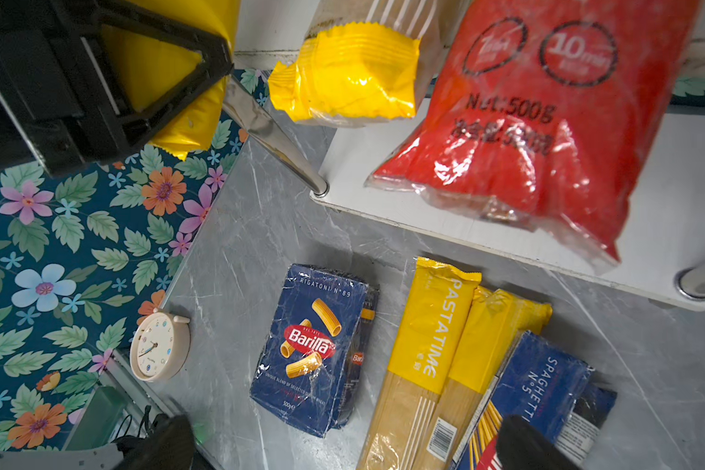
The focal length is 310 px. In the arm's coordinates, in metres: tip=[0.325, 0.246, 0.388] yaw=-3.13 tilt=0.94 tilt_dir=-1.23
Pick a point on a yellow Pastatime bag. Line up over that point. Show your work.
Yellow Pastatime bag: at (441, 294)
Spot straight below the gripper: (455, 402)
Offset right in the image ~ -0.001 m
Offset up in the image ~ 0.129 m
Image right, in the arm's axes = (cos(yaw), sin(yaw)) = (cos(-3.13), sin(-3.13)) = (-1.000, -0.012)
Image up, in the arm's axes = (-sin(yaw), cos(yaw)) = (0.012, -1.000)
Move = offset right * image right + offset up * image up = -0.001 * (-1.000, -0.012) + 0.129 * (0.012, -1.000) = (0.003, -0.129) m
New position = tip + move = (0.325, 0.246) + (0.003, -0.129) = (0.328, 0.117) m
Length of the move = sqrt(0.003**2 + (-0.129)**2) = 0.129 m
Already lined up (within 0.02 m)? 0.129 >= 0.02, so no
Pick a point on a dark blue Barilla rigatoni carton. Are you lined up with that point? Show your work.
Dark blue Barilla rigatoni carton: at (305, 381)
Spot straight below the gripper: (455, 402)
Offset right in the image ~ -0.199 m
Offset up in the image ~ 0.026 m
Image right, in the arm's axes = (cos(yaw), sin(yaw)) = (cos(-3.13), sin(-3.13)) = (-1.000, -0.012)
Image up, in the arm's axes = (-sin(yaw), cos(yaw)) = (0.012, -1.000)
Move = offset right * image right + offset up * image up = -0.199 * (-1.000, -0.012) + 0.026 * (0.012, -1.000) = (0.199, -0.024) m
New position = tip + move = (0.325, 0.246) + (0.199, -0.024) = (0.524, 0.222) m
Length of the move = sqrt(0.199**2 + (-0.024)**2) = 0.200 m
Lined up (within 0.02 m)? 0.200 >= 0.02, so no
